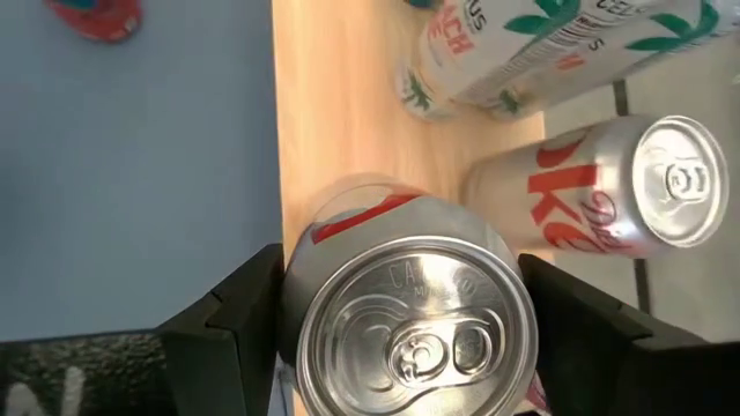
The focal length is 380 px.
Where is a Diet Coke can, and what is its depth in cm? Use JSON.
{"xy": [613, 190], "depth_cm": 14.8}
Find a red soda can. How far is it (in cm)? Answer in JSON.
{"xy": [104, 19], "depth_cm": 29.0}
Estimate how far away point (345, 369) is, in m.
0.08
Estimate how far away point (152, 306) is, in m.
0.32
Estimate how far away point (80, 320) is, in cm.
30.6
